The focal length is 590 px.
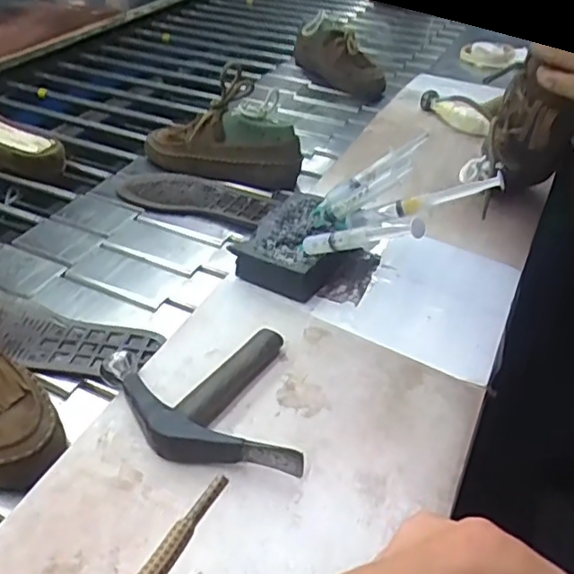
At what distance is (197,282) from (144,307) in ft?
0.20

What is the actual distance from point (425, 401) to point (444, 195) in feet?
0.57

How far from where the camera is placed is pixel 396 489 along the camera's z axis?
39.2 cm

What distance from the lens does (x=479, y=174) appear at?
0.63 metres

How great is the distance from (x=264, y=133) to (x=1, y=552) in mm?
568

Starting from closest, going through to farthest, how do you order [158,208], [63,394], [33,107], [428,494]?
[428,494] → [63,394] → [158,208] → [33,107]

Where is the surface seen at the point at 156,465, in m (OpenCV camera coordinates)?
(-0.088, 0.120, 0.399)

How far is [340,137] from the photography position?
3.221 feet

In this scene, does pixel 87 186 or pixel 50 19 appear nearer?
pixel 87 186

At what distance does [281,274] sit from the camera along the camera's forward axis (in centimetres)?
52.0

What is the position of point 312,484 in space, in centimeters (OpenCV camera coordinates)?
(1.7, 13.1, 39.0)

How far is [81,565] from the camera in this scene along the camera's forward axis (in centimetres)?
34.5

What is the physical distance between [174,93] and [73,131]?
20.5 centimetres

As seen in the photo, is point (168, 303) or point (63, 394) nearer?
point (63, 394)

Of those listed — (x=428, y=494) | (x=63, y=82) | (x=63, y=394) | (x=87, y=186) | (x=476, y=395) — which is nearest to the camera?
(x=428, y=494)

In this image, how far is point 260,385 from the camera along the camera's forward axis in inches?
18.03

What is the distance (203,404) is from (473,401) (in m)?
0.21

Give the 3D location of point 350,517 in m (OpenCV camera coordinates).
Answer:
(0.040, 0.146, 0.374)

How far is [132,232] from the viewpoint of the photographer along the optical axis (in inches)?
28.04

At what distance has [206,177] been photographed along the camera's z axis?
31.84 inches

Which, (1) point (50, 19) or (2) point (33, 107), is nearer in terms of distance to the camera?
(2) point (33, 107)

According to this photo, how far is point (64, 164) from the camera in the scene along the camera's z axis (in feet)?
2.78

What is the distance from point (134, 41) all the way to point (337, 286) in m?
1.12
